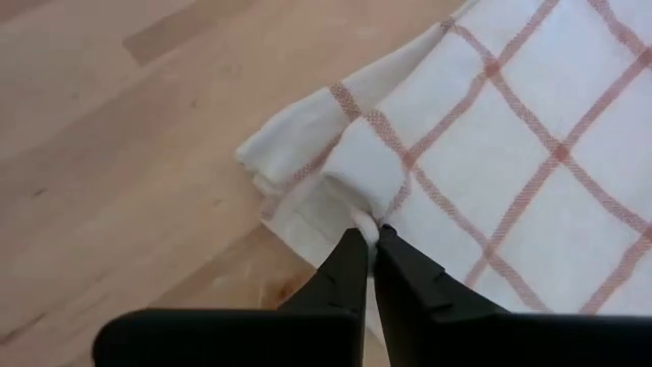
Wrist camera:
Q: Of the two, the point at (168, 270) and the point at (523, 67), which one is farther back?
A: point at (523, 67)
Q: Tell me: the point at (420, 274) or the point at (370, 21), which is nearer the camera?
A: point at (420, 274)
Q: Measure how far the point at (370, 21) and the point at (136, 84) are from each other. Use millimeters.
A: 116
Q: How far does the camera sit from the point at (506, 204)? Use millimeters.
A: 158
